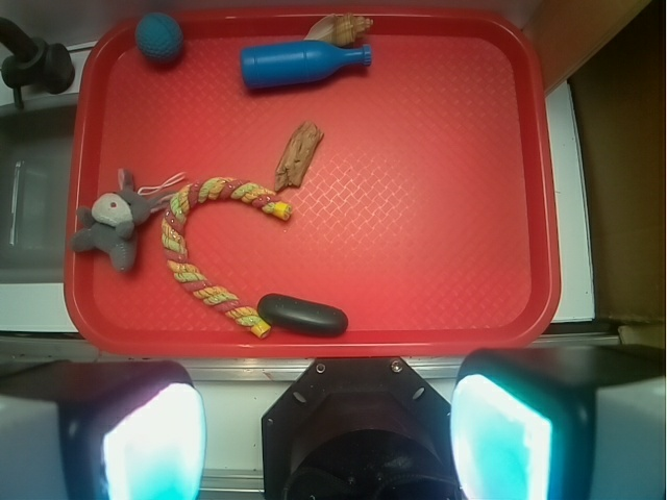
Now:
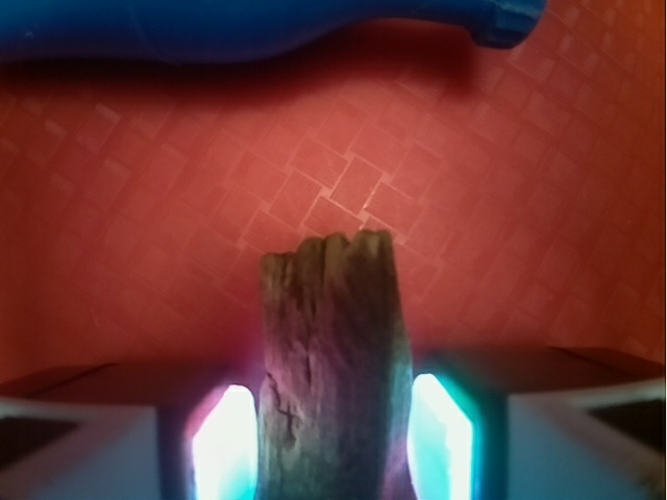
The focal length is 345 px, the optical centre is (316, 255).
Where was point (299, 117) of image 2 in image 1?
[313, 95]
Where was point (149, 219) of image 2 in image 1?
[277, 109]
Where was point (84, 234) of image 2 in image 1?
[262, 109]
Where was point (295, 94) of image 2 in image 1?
[314, 90]
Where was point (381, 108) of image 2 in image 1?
[331, 97]
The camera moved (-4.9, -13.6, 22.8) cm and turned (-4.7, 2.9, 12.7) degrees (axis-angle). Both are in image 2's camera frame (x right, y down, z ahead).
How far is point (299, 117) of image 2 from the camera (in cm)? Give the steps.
Same point in image 1: (313, 95)
Lens distortion: small
With the camera's turn undone = (313, 95) rotated by (4.7, -2.9, -12.7) degrees = (255, 65)
Shift in y = 65 − 117 = -52 px
Pixels from centre = 65 − 255 = -190 px
Depth = (focal length × move down − pixels from centre × move ahead) ÷ shift = (345 × (-13.6) − (-190) × 22.8) ÷ (-52) = (-4692 − (-4332)) ÷ (-52) = -360 ÷ (-52) = 6.9 cm
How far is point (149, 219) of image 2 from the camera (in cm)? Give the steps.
Same point in image 1: (277, 109)
Lens distortion: small
With the camera's turn undone = (277, 109) rotated by (4.7, -2.9, -12.7) degrees = (221, 88)
Shift in y = 88 − 219 = -131 px
Pixels from centre = 88 − 255 = -167 px
Depth = (focal length × move down − pixels from centre × move ahead) ÷ shift = (345 × (-13.6) − (-167) × 22.8) ÷ (-131) = (-4692 − (-3807.6)) ÷ (-131) = -884.4 ÷ (-131) = 6.8 cm
